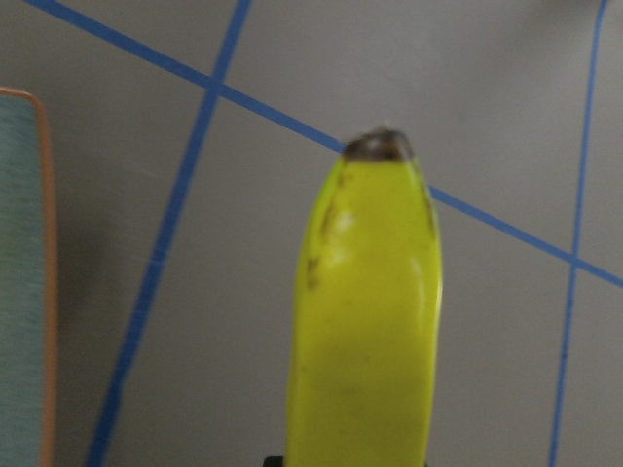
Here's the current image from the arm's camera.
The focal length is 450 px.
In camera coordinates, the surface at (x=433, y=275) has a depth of 12.2 centimetres.
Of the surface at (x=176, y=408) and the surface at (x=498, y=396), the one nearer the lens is the surface at (x=176, y=408).
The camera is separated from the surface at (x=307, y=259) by 12.5 centimetres.
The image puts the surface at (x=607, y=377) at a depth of 45.0 centimetres.
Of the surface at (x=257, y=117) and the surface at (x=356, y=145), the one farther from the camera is the surface at (x=257, y=117).
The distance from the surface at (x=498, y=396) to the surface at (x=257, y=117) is 31.5 centimetres.
